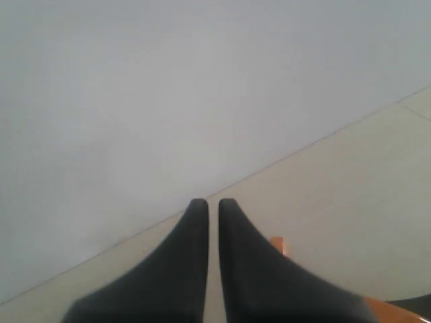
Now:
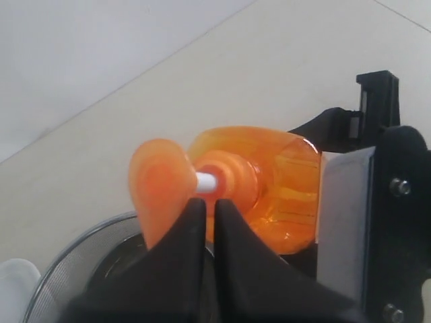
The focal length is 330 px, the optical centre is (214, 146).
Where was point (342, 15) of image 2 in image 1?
[428, 157]
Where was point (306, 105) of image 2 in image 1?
[390, 250]
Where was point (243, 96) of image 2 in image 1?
[318, 228]
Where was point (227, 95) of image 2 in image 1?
[300, 224]
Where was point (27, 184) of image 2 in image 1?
[86, 286]
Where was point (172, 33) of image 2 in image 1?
[250, 155]
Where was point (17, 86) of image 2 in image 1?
[105, 189]
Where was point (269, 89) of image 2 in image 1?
[347, 224]
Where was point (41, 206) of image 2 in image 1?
hidden
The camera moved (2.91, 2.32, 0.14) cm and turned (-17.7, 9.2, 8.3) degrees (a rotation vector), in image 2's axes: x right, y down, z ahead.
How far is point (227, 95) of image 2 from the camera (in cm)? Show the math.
In image 1: (300, 224)
Lens distortion: small
Without the rotation = (300, 224) rotated by (17.7, -9.2, -8.3) degrees = (246, 111)
Parallax in x = 246 - 227 = 19 px
Pixels from centre = 246 - 214 = 32 px
Depth = (focal length * move right - pixels from centre * move ahead) / parallax = (330 * 2.91 - 32 * 0.14) / 19 = (960.3 - 4.48) / 19 = 955.82 / 19 = 50.3 cm
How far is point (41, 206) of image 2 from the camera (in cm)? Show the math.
In image 1: hidden, so can't triangulate
Depth ~ 44.9 cm
